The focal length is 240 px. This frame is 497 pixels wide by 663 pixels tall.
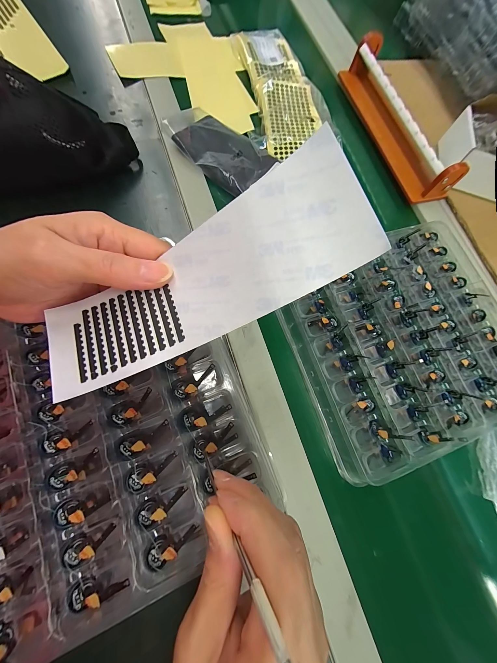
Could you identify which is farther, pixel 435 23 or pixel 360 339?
pixel 435 23

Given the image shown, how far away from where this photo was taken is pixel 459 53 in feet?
1.430

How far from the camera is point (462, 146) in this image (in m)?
0.341

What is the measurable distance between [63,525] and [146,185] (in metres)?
0.381

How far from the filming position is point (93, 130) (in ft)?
0.908

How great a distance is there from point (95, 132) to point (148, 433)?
1.119 ft

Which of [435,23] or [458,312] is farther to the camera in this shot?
[435,23]

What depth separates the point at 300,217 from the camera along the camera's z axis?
11.5cm

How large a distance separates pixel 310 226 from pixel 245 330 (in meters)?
0.182

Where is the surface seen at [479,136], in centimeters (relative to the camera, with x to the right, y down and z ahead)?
(34.0, -28.8, 35.2)

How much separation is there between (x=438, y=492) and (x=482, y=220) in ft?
2.018

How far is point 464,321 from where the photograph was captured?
30.2 centimetres

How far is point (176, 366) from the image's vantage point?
0.664 ft

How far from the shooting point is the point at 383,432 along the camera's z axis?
0.246m

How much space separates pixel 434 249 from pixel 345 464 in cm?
30.4

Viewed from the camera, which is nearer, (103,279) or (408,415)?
(103,279)

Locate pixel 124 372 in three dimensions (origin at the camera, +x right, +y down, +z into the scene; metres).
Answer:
(-0.072, 0.024, 0.138)

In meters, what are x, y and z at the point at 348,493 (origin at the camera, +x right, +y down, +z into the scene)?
(0.278, 0.453, 0.666)

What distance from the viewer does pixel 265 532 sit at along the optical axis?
10.2 centimetres

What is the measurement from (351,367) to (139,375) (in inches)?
8.50

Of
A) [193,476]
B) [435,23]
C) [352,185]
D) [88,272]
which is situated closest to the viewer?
[352,185]

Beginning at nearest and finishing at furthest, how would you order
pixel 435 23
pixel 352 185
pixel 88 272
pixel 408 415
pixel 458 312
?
1. pixel 352 185
2. pixel 88 272
3. pixel 408 415
4. pixel 458 312
5. pixel 435 23

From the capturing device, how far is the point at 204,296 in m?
0.136
